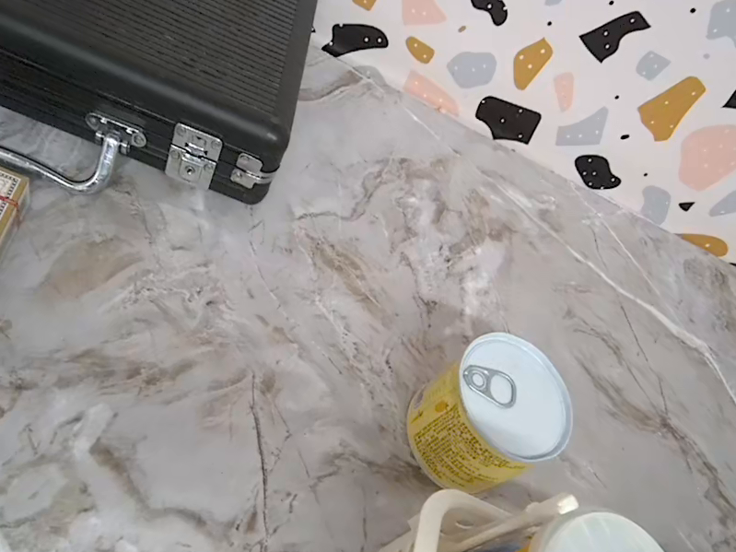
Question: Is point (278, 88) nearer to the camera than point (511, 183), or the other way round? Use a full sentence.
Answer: Of point (511, 183) and point (278, 88), the camera is closer to point (278, 88).

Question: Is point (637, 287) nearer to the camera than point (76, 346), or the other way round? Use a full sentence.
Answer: Of point (76, 346) and point (637, 287), the camera is closer to point (76, 346).

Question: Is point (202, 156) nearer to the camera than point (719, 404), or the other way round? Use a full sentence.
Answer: Of point (719, 404) and point (202, 156), the camera is closer to point (202, 156).

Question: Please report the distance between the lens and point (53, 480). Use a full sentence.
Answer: Point (53, 480) has a depth from the camera of 27.9cm.

